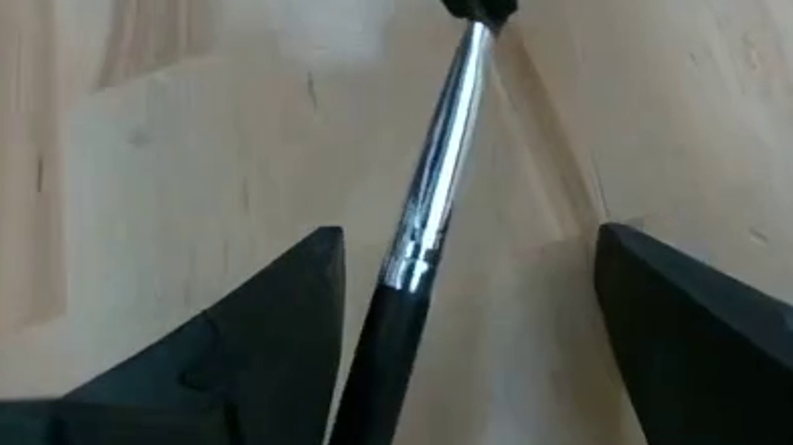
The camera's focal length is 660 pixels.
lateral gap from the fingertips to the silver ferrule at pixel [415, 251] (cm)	left: 1.1
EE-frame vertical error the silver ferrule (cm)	up: 1.1
